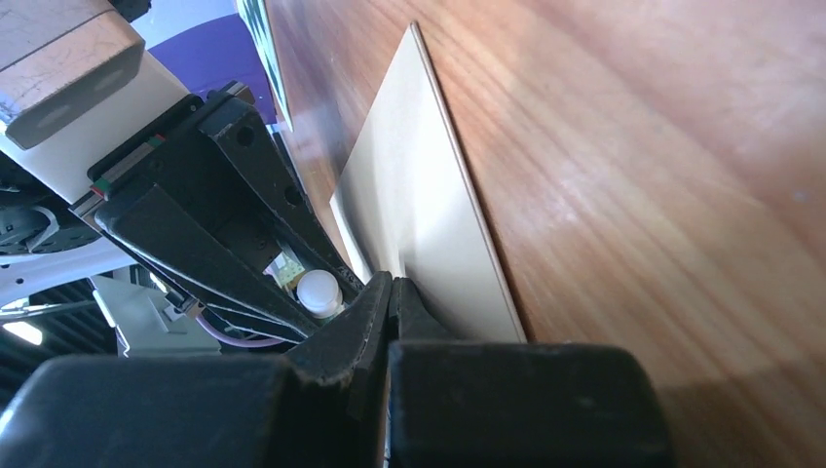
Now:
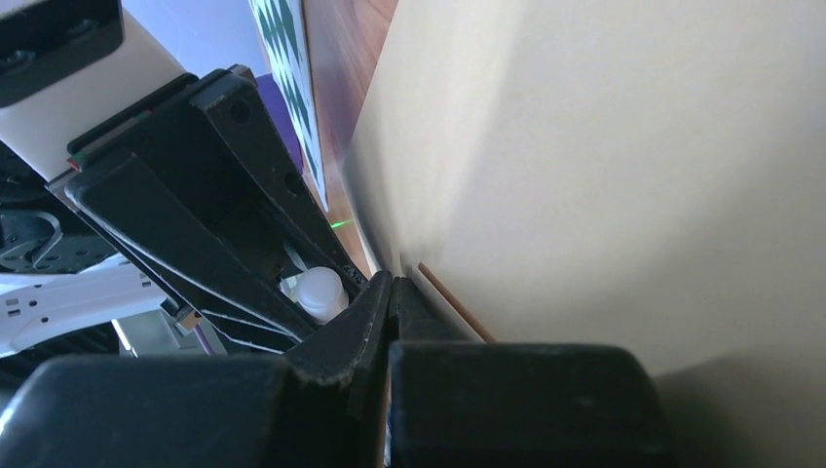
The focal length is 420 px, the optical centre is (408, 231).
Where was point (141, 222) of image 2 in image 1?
moved
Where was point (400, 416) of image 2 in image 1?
on the gripper
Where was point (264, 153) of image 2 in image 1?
moved
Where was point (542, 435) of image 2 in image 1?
on the gripper
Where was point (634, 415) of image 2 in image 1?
on the gripper
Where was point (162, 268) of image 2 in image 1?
moved
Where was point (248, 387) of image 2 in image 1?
on the gripper
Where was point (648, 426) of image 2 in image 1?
on the gripper
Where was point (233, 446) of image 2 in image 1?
on the gripper
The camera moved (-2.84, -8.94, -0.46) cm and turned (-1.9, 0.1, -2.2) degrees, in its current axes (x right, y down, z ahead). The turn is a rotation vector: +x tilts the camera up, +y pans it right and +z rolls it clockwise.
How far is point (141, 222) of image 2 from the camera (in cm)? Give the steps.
Same point in image 1: it moved, so can't triangulate
Depth by eye ~ 13.4 cm
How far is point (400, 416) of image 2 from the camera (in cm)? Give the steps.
Same point in image 1: it moves with the camera, so can't triangulate
Depth by eye ~ 3.1 cm
